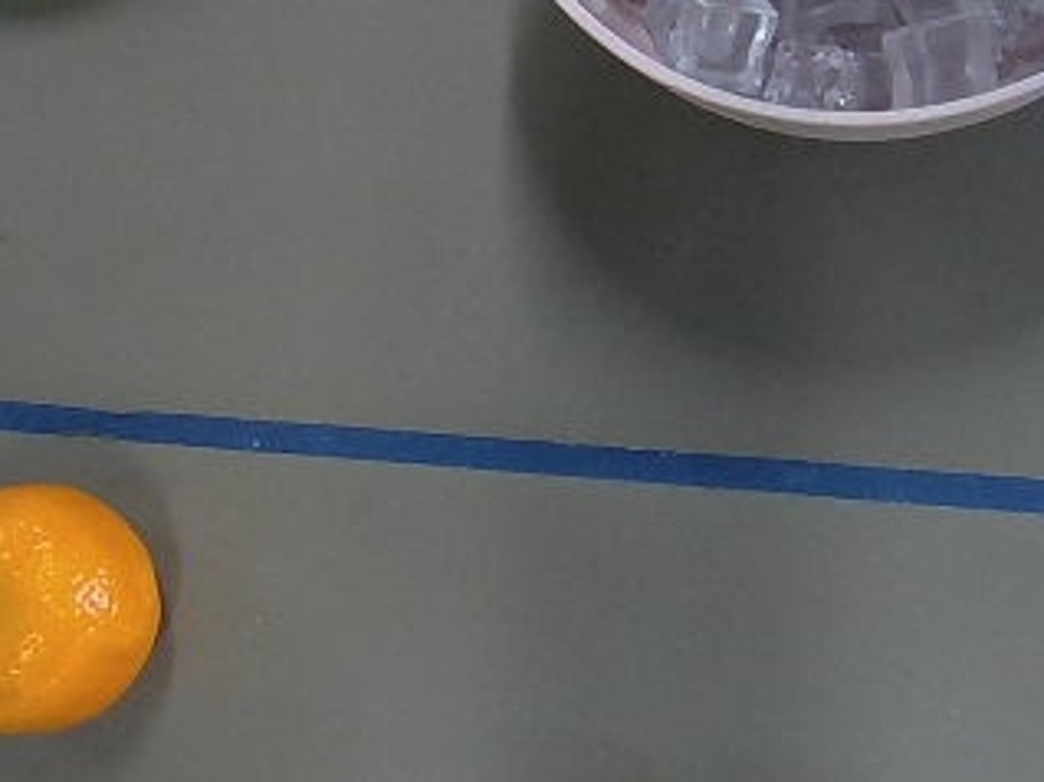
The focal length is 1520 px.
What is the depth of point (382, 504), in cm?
46.1
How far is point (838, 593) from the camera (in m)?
0.44
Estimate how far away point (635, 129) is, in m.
0.46
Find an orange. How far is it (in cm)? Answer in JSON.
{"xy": [21, 589], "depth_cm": 42.2}
